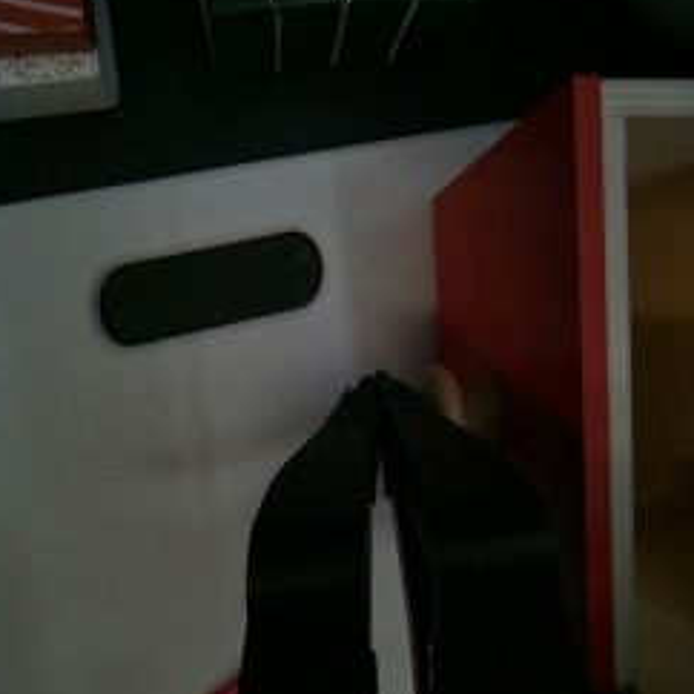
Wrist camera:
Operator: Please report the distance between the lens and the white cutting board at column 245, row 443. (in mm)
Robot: Estimated at 174 mm.
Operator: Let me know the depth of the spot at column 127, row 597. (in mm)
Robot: Its depth is about 169 mm.
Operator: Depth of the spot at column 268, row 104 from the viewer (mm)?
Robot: The spot at column 268, row 104 sits about 172 mm away.
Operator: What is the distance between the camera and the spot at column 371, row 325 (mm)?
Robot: It's 180 mm away.
